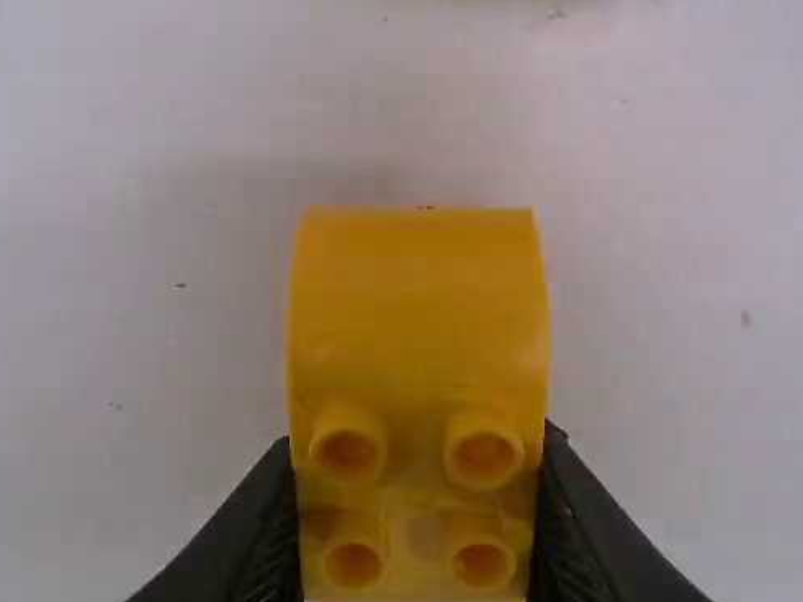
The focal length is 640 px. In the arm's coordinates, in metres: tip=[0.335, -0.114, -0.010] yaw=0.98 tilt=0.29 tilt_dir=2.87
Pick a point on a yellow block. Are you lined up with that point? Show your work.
Yellow block: at (421, 327)
Where the gripper would land: (417, 468)
Offset right in the picture ≈ 0.002 m
Offset up in the picture ≈ 0.026 m
Picture right, in the arm's axes = (cos(yaw), sin(yaw)) = (cos(0.98), sin(0.98)) = (0.557, 0.830)
Picture up, in the arm's axes = (-sin(yaw), cos(yaw)) = (-0.830, 0.557)
Move = offset right × picture right + offset up × picture up = 0.002 × (0.557, 0.830) + 0.026 × (-0.830, 0.557) = (-0.020, 0.016) m
Target = tip + move = (0.335, -0.114) + (-0.020, 0.016) = (0.315, -0.098) m
Length of the move = √((-0.020)² + 0.016²) = 0.026 m
Lined up (within 0.02 m)? 0.026 ≥ 0.02, so no
